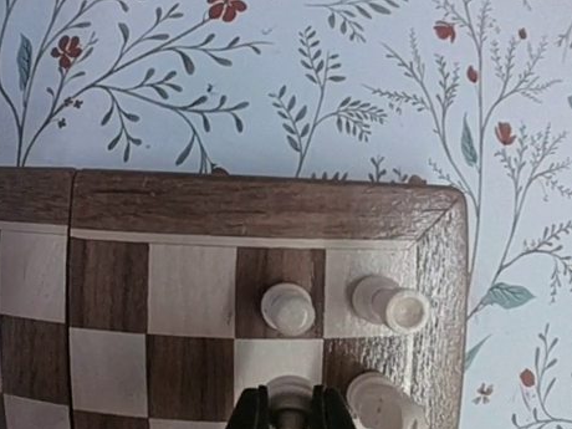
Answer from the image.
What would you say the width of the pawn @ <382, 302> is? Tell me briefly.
Somewhere near 0.5 inches.
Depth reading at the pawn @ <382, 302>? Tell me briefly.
4.6 inches or so.
